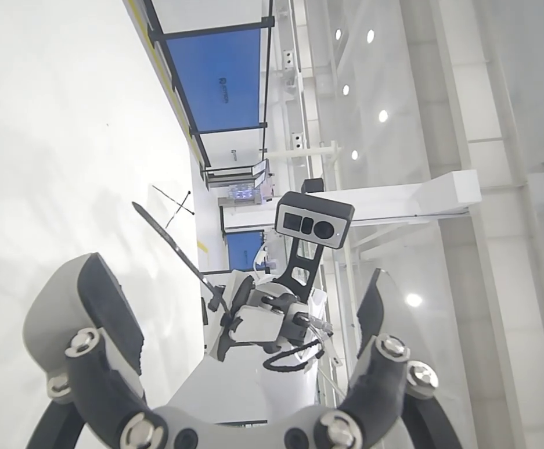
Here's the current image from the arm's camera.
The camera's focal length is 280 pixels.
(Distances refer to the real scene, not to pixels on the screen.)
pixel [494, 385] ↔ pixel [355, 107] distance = 4.9 metres
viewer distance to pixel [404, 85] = 4.4 metres
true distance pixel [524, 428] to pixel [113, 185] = 4.4 metres
